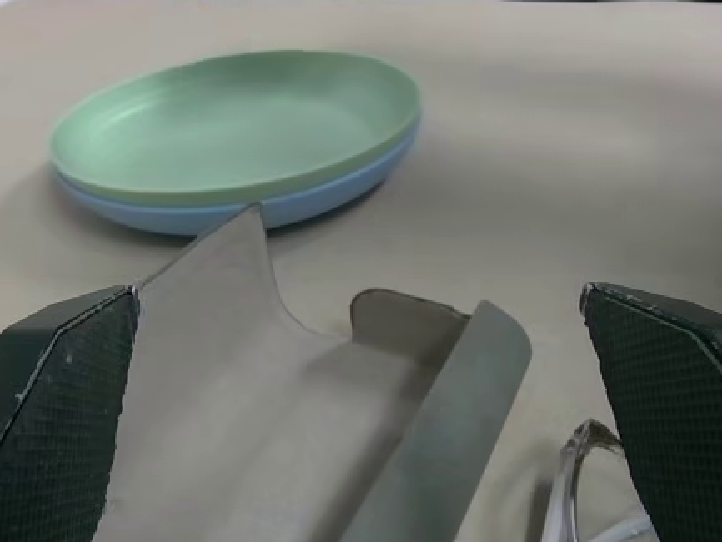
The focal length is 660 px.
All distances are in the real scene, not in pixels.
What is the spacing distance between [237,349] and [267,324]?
0.61 inches

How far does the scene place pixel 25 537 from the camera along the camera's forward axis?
6.2 cm

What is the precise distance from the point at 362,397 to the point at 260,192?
0.338 feet

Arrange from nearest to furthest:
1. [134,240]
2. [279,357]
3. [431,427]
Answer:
[431,427], [279,357], [134,240]

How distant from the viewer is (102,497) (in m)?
0.08

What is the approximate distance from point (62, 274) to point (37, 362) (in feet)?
0.79

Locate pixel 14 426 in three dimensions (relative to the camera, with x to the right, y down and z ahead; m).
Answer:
(-0.033, 0.015, 0.060)

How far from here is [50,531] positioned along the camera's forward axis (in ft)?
0.22

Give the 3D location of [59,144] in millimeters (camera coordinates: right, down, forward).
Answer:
(-159, -67, 330)

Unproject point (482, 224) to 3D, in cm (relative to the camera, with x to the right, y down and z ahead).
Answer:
(5.3, -2.1, 29.2)

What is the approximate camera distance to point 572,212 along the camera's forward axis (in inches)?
11.63

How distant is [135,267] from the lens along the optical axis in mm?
286

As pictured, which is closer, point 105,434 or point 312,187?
point 105,434

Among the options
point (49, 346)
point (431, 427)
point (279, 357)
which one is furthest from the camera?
point (279, 357)

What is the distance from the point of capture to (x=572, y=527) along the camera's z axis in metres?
0.17

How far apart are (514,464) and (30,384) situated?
15.2 cm

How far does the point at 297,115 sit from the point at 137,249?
14.3 cm

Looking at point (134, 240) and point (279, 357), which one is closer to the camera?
point (279, 357)

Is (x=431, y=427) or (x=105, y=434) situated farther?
(x=431, y=427)

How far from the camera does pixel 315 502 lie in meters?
0.18

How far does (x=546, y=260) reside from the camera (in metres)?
0.27

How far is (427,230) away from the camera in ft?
0.95

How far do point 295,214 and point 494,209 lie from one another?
0.09 metres
